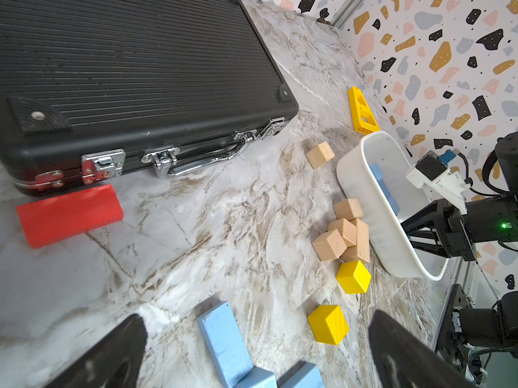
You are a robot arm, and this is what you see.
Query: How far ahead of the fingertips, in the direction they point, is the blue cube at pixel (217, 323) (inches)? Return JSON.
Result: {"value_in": 2.8}
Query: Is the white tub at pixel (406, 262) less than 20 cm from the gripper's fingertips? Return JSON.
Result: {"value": false}
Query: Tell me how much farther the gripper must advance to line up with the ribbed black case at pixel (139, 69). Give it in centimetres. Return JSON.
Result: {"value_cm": 15.6}
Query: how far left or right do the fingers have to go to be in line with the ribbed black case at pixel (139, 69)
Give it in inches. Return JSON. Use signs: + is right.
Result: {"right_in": -4.0}
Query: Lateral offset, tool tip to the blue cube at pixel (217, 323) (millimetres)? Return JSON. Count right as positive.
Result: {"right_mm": -36}
